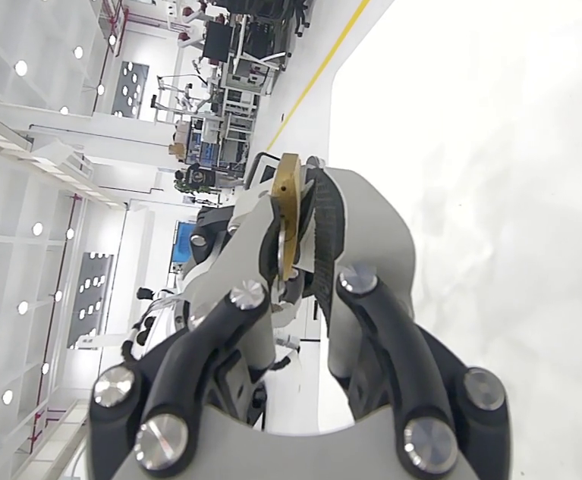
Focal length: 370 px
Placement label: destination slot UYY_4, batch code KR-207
Operator: How far from the spot at column 287, row 207 is the point at column 362, row 207? Measure in centimetres. Use a full sentence.
Robot: The distance of the point at column 362, row 207 from the spot at column 287, row 207 is about 3.3 centimetres.
Operator: i need the depth for the point at column 362, row 207
Measure in centimetres. Use a full sentence.
Robot: The picture puts the point at column 362, row 207 at a depth of 10.4 centimetres.
Operator: Would you say the spot at column 287, row 207 sits under 30 centimetres away from the camera? Write 1 for yes and 0 for no.
Robot: 1
Operator: Which one is closer to the lens, the point at column 492, row 69 or the point at column 367, row 107, in this image? Use a full sentence.
Robot: Looking at the point at column 492, row 69 and the point at column 367, row 107, the camera sits closer to the point at column 492, row 69.
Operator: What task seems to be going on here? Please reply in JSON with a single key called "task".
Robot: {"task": "holding a small brass-coloured object in a robot gripper"}
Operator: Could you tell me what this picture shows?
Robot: A grey and black robot gripper holds a yellowish, brass-coloured object beside a plain white surface, with a bright workshop full of equipment seen sideways in the background.
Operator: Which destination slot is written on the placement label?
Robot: The destination slot is UYY_4.
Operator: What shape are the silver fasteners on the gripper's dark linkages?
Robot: They are round, like flat discs.
